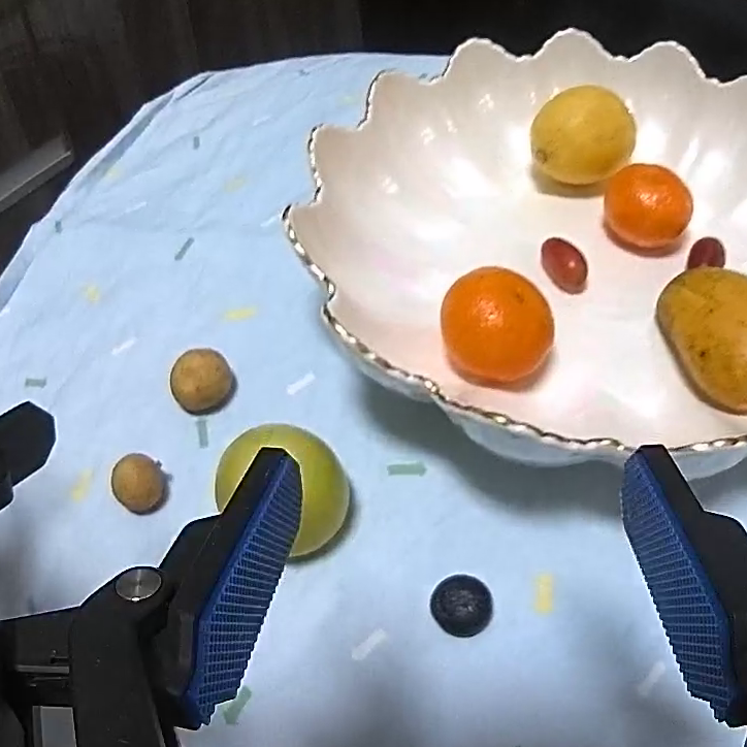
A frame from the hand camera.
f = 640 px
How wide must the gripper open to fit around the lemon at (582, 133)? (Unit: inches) I'd estimate 2.2 in.
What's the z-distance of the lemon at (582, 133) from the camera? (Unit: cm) Approximately 31.6 cm.
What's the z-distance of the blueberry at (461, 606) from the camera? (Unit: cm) The blueberry at (461, 606) sits about 19.1 cm away.
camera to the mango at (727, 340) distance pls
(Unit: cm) It's about 23.0 cm away.
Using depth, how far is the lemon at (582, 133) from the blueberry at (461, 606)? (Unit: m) Just about 0.232 m.
